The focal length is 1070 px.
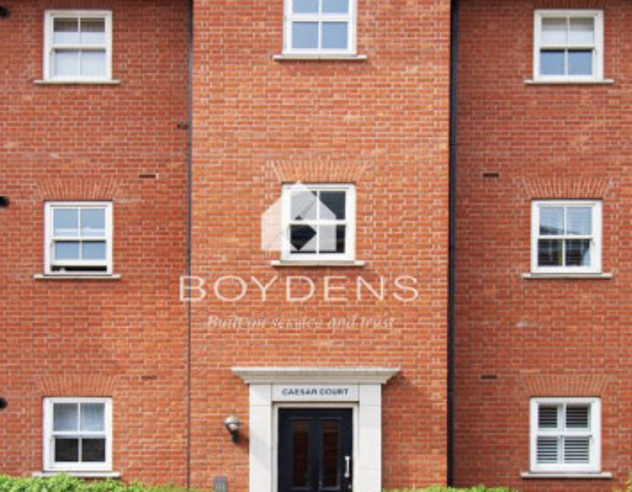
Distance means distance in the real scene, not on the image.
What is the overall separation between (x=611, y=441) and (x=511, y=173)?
4.04m

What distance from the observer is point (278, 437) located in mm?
14553

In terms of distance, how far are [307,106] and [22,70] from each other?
436 centimetres

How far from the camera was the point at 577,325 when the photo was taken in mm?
15412

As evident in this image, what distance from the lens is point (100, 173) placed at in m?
15.6

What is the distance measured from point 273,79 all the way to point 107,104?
103 inches

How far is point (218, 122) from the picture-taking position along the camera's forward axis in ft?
48.5

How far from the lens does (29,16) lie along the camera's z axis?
15.8m

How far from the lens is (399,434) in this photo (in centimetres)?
1432

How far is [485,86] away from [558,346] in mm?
3898

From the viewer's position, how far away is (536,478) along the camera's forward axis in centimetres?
1508

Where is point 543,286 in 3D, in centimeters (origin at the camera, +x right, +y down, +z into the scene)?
(327, 58, 1550)

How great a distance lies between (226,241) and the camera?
14.7 meters

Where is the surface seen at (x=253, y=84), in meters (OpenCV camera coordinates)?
(-0.86, -2.22, 14.83)

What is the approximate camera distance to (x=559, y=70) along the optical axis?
52.2 ft

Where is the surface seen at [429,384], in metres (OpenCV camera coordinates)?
(1.53, 1.85, 14.42)

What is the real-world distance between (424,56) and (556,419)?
5464 millimetres

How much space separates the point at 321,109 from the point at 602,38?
14.3 ft
